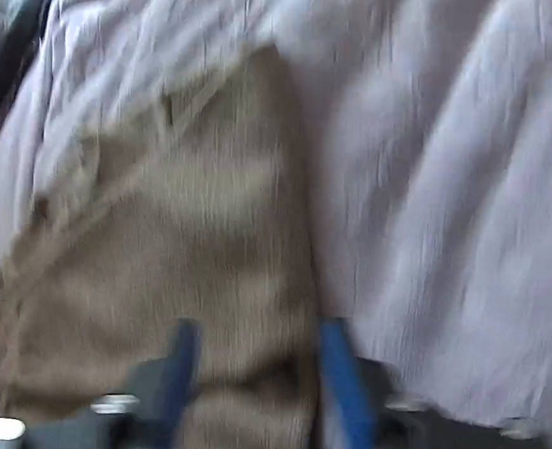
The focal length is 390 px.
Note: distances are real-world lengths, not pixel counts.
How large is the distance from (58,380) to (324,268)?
0.240 m

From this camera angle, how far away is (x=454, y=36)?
5.15 inches

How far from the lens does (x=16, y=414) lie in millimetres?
283

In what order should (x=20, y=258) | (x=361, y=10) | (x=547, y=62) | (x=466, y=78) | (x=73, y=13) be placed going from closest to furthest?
(x=547, y=62), (x=466, y=78), (x=361, y=10), (x=20, y=258), (x=73, y=13)

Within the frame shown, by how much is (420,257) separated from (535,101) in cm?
6.9

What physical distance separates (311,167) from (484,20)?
9.8cm

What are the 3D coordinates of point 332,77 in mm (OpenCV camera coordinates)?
(26, -67, 167)

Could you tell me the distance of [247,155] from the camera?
7.46 inches

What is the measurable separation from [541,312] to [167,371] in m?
0.106

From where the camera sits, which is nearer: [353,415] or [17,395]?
[353,415]

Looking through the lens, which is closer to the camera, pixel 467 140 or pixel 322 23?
pixel 467 140

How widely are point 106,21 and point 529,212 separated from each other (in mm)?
423

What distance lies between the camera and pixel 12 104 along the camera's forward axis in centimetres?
59.6

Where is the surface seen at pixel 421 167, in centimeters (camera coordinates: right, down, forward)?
(5.4, -2.1, 13.7)

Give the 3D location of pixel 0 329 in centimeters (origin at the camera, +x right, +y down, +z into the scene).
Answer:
(-31.8, 12.2, 35.6)

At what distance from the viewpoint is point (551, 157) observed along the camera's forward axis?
3.95 inches

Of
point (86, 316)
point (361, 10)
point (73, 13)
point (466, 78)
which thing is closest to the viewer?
point (466, 78)

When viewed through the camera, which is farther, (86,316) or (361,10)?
(86,316)

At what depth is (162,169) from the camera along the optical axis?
0.230 m

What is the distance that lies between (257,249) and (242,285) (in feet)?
0.060

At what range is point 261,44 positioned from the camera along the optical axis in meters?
0.190

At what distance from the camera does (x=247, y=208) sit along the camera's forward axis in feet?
0.609

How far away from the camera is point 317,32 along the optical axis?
0.171 meters
